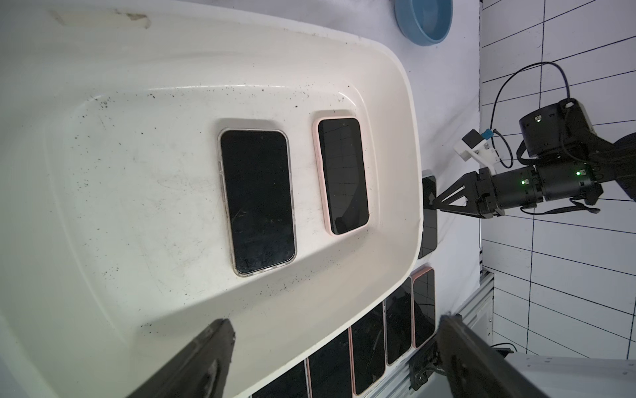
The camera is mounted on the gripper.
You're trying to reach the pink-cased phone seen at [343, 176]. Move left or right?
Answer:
Right.
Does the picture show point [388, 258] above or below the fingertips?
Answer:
Above.
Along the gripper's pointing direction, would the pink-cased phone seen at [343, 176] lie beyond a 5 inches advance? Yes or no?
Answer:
Yes.
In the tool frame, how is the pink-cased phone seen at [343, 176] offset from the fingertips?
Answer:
1.0 inches right, 1.0 inches down, 9.0 inches forward.
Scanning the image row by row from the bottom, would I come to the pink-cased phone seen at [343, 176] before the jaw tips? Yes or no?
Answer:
No.
